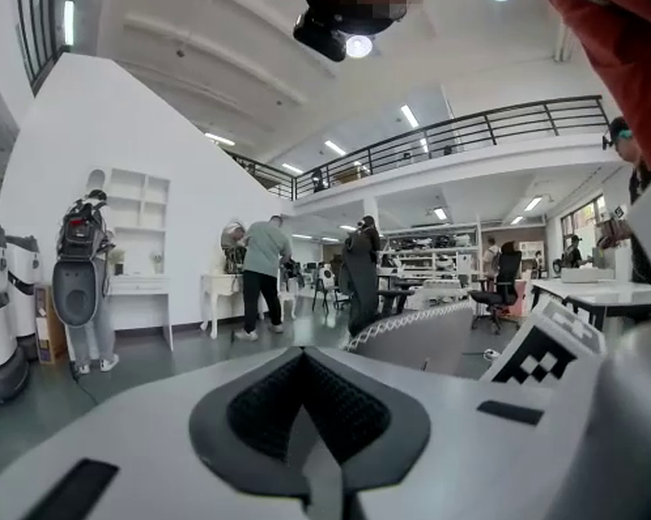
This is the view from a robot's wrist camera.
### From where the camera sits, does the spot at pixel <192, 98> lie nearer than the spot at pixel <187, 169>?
No.

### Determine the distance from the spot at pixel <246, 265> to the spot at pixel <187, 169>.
1.48 metres.

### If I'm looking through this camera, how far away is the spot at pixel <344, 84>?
4.00 metres.

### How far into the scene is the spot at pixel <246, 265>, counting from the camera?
2.11 metres.

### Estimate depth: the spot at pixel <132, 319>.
1.52 metres.

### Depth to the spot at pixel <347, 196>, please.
4.24 metres.

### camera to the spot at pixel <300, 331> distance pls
2.55 metres.

